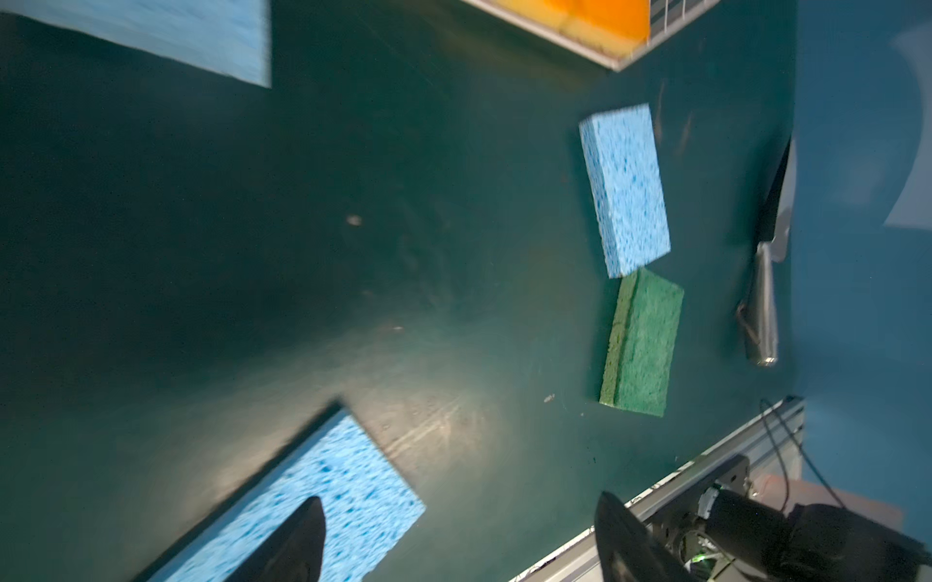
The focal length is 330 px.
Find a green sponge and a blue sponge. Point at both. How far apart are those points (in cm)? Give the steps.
Green sponge: at (636, 379), depth ≈ 28.4 cm
Blue sponge: at (619, 148), depth ≈ 26.1 cm
Gap in the image plane ≈ 17.9 cm
Depth gap = 28.4 - 26.1 = 2.3 cm
Distance = sqrt(gap in the image plane^2 + depth gap^2) = sqrt(17.9^2 + 2.3^2) = 18.0 cm
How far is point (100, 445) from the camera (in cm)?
13.8
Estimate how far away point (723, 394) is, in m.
0.399
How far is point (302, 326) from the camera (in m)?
0.172
